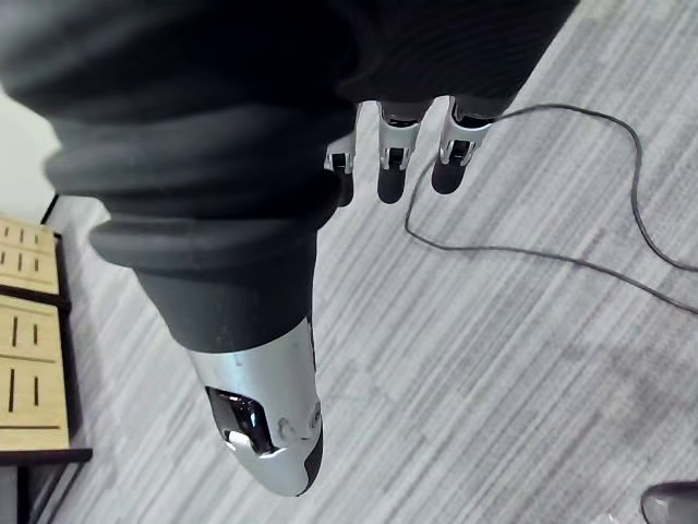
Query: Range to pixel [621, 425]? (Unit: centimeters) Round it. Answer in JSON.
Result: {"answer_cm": 48}
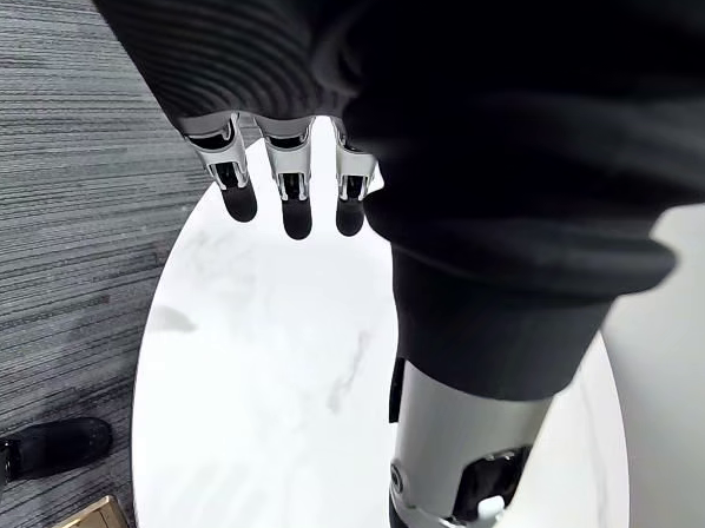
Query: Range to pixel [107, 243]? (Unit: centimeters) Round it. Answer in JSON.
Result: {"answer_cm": 66}
